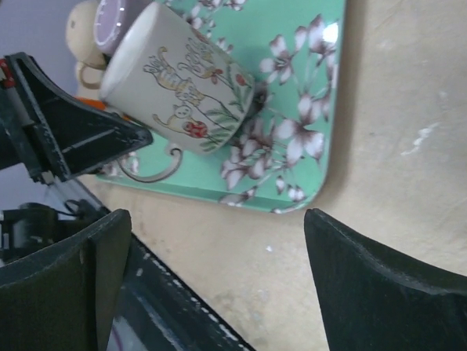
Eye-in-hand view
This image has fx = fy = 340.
What depth would a depth sensor at the camera report for the mug at column 176, row 84? Answer: 29.4 cm
Measure the gap from the fingertips to the green floral tray at column 273, row 24. Answer: 25.9 cm
Would you say the mug at column 176, row 84 is left or right of the gripper? Answer: Left
